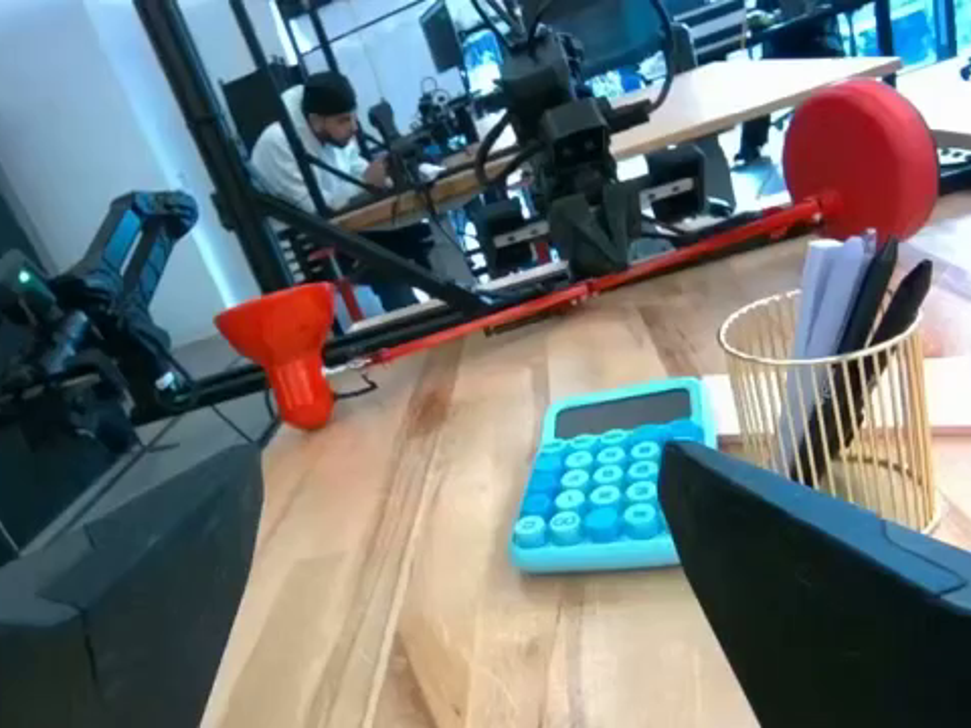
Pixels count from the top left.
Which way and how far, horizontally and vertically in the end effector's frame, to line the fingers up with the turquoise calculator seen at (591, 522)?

0.077 m to the right / 0.143 m down

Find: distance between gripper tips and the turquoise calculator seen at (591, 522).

0.255 m

